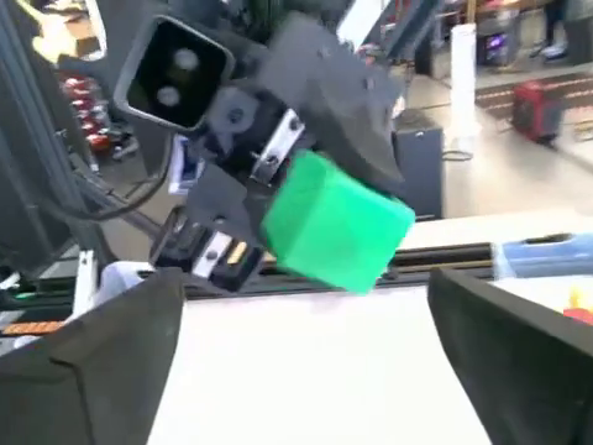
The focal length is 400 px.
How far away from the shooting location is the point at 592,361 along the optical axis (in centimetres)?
6.4

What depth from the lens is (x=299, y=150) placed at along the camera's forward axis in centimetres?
18.6

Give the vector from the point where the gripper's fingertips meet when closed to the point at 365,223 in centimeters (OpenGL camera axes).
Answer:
(1.7, 1.8, -0.6)

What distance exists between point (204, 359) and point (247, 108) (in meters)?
0.41

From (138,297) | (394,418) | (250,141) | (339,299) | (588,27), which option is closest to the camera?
(138,297)

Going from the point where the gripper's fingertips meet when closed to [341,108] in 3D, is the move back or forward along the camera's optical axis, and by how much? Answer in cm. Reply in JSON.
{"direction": "forward", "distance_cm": 3.2}

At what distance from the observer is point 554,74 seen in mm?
4360

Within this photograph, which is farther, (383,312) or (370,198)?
(383,312)

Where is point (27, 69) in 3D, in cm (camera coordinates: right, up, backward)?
(-35.1, 20.0, -49.1)

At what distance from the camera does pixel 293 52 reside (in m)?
0.15

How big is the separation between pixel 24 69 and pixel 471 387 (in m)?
0.61

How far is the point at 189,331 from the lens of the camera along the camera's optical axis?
56.4 cm

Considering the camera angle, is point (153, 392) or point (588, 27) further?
point (588, 27)

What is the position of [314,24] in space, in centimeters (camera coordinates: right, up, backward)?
(0.6, 7.4, -14.9)

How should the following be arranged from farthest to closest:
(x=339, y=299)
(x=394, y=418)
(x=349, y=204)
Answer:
(x=339, y=299)
(x=394, y=418)
(x=349, y=204)

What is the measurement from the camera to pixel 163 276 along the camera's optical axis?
96 millimetres

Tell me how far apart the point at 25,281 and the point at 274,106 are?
758 mm

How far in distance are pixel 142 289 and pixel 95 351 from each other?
0.03 metres

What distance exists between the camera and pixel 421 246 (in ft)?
2.16

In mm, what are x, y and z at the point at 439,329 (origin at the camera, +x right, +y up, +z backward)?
(36, -27, -104)

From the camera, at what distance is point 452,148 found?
3501 mm

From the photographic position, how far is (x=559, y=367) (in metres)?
0.07

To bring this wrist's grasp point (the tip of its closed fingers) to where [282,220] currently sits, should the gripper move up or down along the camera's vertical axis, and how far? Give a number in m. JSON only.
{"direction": "up", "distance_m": 0.019}

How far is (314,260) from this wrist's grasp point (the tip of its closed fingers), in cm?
1.1

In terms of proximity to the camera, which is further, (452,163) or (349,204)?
(452,163)

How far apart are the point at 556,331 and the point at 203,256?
0.16 metres

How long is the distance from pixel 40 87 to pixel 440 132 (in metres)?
2.03
